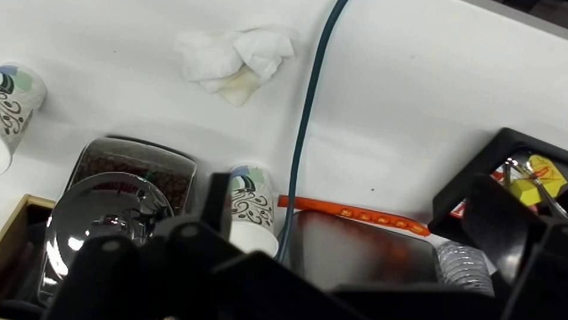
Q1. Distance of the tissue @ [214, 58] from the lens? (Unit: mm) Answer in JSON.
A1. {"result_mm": 471}

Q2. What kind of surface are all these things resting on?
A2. They are resting on a smooth white tabletop.

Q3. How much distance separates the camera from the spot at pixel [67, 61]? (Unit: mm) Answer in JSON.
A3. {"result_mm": 482}

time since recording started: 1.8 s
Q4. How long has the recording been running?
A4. 1.8 seconds

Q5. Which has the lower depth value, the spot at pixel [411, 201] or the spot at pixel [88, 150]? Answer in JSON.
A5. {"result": "spot at pixel [88, 150]"}

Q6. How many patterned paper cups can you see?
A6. There are two patterned paper cups.

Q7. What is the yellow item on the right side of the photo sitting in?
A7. It is sitting in a black tray or box.

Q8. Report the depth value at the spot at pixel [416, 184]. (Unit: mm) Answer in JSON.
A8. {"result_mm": 595}

